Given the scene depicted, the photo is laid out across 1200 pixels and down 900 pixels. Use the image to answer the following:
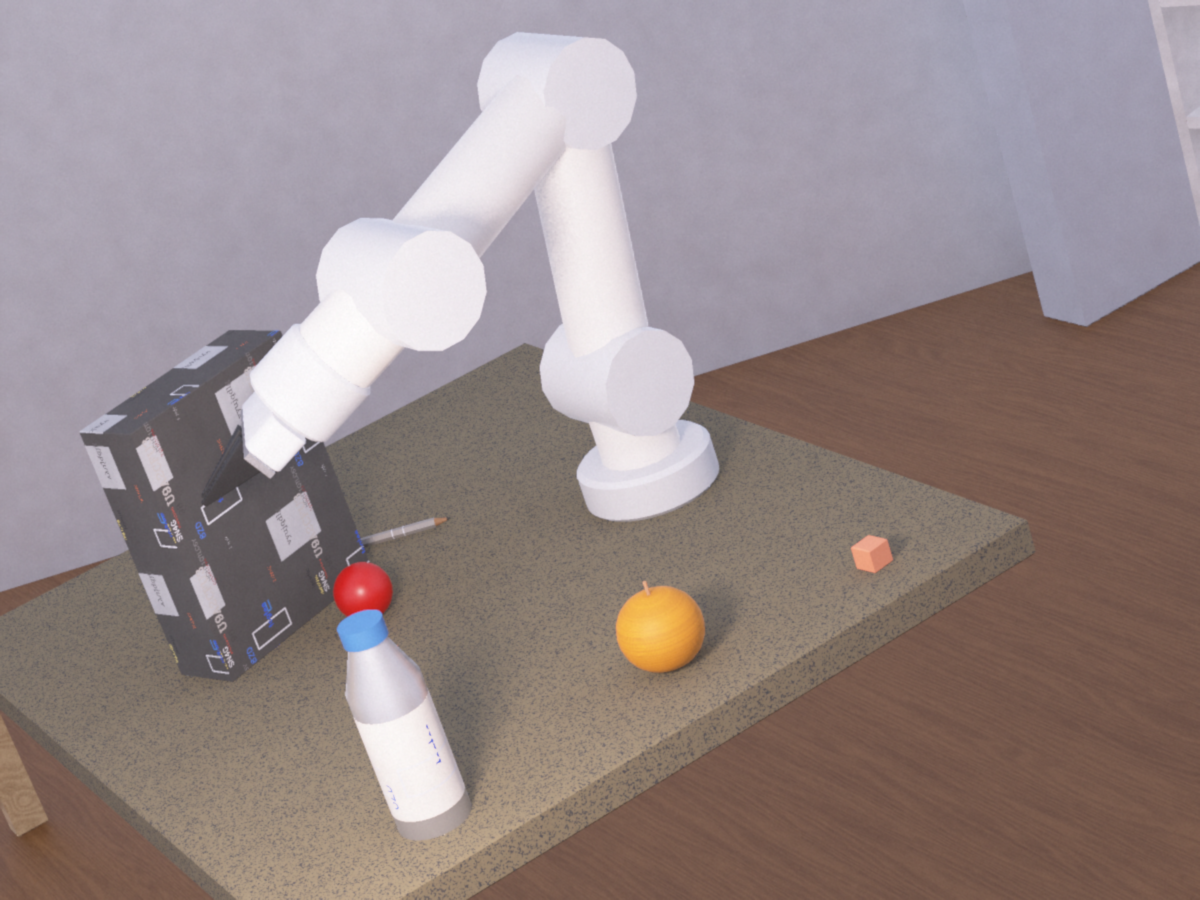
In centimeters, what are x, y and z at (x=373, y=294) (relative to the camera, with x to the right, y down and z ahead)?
(-15.2, -10.5, 182.3)

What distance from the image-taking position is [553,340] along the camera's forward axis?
2.108m

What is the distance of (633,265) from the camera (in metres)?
2.059

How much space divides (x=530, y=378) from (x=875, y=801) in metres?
0.999

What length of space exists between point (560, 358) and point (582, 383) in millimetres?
37

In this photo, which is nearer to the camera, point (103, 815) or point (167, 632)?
point (167, 632)

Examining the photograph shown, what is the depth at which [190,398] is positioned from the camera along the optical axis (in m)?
2.014

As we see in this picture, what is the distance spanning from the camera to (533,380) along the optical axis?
7.959 ft

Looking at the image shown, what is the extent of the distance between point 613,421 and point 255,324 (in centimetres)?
249.3

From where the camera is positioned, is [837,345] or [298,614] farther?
[837,345]

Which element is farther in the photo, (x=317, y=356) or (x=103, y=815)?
(x=103, y=815)

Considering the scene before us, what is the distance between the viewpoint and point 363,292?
1834mm

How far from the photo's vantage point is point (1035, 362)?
13.758ft

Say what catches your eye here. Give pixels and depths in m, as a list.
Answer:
- cube (872, 554): 1.895 m
- box (235, 545): 2.052 m

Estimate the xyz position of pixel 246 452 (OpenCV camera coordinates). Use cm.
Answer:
(-24.3, 0.2, 186.2)

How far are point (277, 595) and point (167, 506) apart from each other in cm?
13.2

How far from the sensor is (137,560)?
2050 millimetres

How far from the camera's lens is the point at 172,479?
6.573ft
